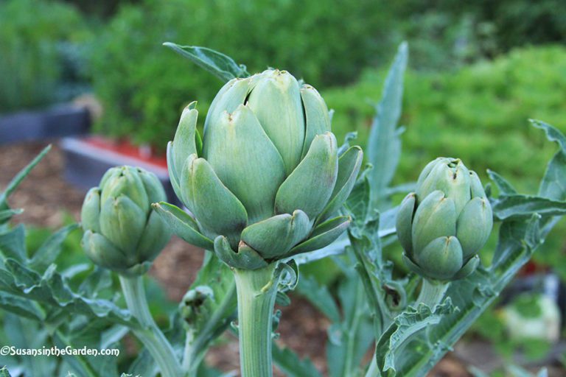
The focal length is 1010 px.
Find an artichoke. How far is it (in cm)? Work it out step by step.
Pixel: (259, 172)
Opposite edges: (217, 253), (308, 85)
Size in the image = sqrt((308 - 217)^2 + (253 - 85)^2) = 191 px
Actual size ≈ 10.1 cm
Depth = focal length * actual size / size in the image = 1010 * 10.1 / 191 = 53.4 cm
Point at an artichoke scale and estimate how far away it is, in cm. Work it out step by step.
Pixel: (245, 160)
Opposite edges: (225, 112), (269, 216)
Size in the image = sqrt((269 - 225)^2 + (216 - 112)^2) = 113 px
Actual size ≈ 5.9 cm
Depth = focal length * actual size / size in the image = 1010 * 5.9 / 113 = 52.7 cm
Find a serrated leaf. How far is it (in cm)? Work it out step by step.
Pixel: (388, 129)
Opposite edges: (376, 202), (401, 43)
Size in the image = sqrt((401 - 376)^2 + (202 - 43)^2) = 161 px
Actual size ≈ 12.8 cm
Depth = focal length * actual size / size in the image = 1010 * 12.8 / 161 = 80.3 cm
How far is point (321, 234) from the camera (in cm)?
53.9
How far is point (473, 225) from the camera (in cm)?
58.9
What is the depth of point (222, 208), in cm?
52.6
